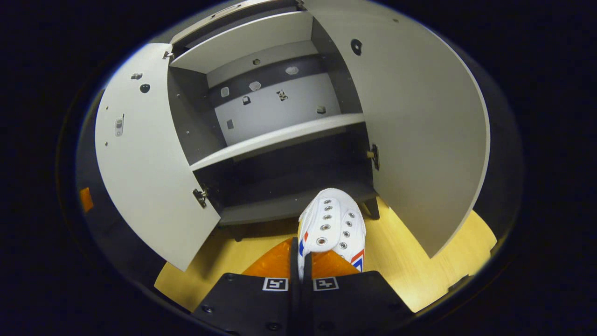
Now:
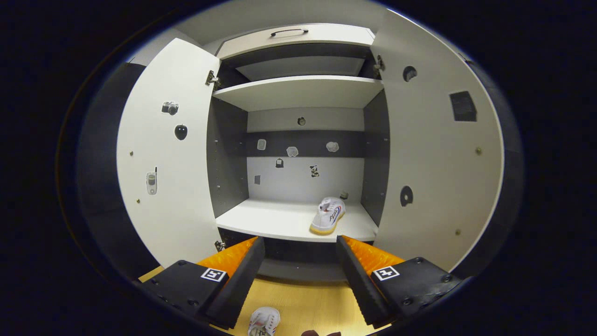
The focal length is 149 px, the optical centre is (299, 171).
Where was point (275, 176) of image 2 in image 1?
[246, 113]
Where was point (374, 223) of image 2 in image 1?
[359, 113]
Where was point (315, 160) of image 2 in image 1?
[280, 85]
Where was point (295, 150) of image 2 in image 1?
[257, 83]
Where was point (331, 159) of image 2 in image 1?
[295, 81]
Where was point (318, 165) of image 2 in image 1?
[284, 89]
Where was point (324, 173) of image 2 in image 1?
[292, 94]
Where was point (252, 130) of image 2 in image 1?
[213, 85]
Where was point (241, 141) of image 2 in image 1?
[205, 95]
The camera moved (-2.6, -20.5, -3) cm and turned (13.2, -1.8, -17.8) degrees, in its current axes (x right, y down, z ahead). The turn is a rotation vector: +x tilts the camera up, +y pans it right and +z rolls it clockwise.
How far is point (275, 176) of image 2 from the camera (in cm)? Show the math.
Match in image 1: (246, 113)
Lens distortion: too large to triangulate
Depth by eye ~ 63.3 cm
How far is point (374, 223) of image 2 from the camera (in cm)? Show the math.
Match in image 1: (359, 113)
Lens distortion: too large to triangulate
Depth by eye ~ 39.3 cm
